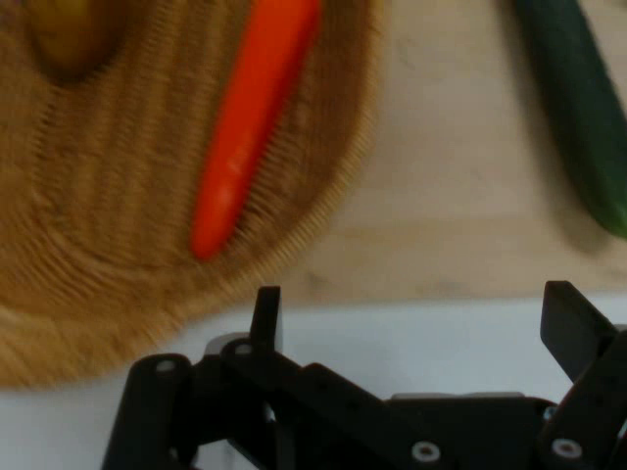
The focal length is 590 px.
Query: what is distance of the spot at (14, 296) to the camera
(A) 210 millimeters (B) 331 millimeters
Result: B
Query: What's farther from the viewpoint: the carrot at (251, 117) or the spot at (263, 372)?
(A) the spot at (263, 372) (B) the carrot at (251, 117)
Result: B
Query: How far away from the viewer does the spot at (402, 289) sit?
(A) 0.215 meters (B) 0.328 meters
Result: B
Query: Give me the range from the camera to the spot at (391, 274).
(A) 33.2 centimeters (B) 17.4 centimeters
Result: A
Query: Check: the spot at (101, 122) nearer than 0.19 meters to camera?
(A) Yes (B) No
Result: B
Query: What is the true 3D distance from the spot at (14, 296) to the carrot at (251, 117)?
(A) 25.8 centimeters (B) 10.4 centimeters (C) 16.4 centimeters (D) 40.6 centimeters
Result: C
